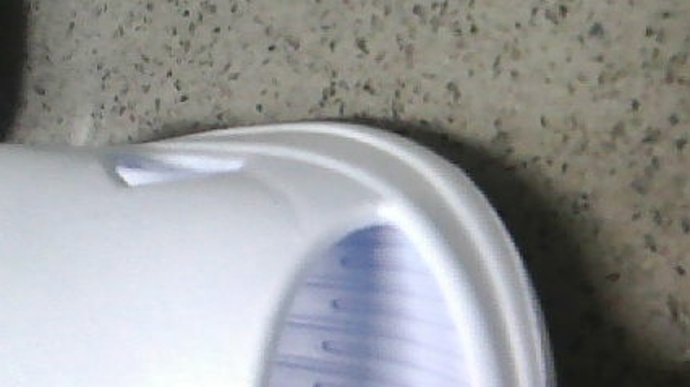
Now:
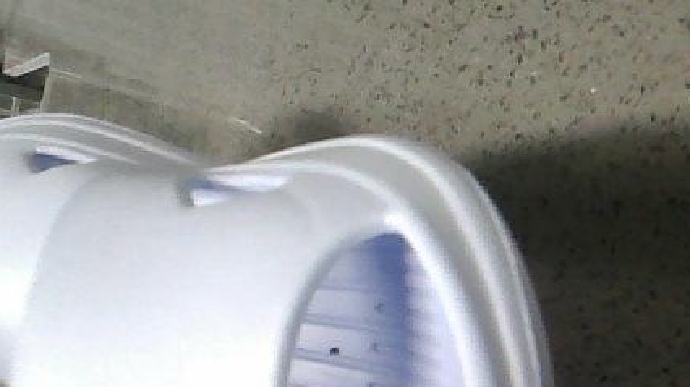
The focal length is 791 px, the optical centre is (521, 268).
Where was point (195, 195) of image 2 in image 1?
moved
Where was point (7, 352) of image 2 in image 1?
out of view
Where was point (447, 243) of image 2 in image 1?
moved
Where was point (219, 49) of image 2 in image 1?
out of view
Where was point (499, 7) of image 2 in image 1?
out of view
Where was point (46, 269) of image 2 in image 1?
out of view
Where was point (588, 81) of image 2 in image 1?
out of view
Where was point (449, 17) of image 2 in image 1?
out of view
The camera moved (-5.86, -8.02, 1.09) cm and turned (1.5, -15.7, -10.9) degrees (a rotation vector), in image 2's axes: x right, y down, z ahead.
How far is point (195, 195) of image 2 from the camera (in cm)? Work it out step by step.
Same point in image 1: it moved, so can't triangulate
Estimated depth ~ 14.2 cm
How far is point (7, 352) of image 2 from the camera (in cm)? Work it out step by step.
Same point in image 1: out of view, so can't triangulate
Estimated depth ~ 14.6 cm
